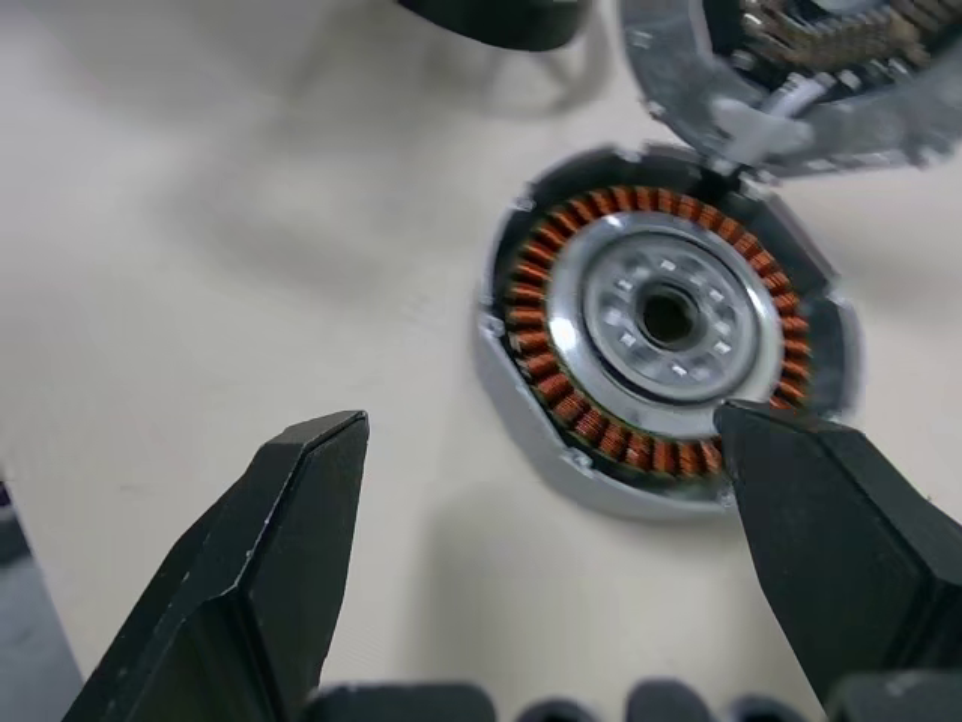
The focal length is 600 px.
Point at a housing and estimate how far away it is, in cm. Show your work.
Position in the image: (662, 322)
Endpoints: (512, 433), (796, 220)
Size in pixels = √((796 - 512)² + (433 - 220)²) = 355 px
Actual size ≈ 9.1 cm
Distance from the camera = focal length × actual size / size in pixels = 600 × 9.1 / 355 = 15.4 cm
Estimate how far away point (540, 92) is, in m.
0.188
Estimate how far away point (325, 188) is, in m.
0.164
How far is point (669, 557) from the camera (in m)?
0.140
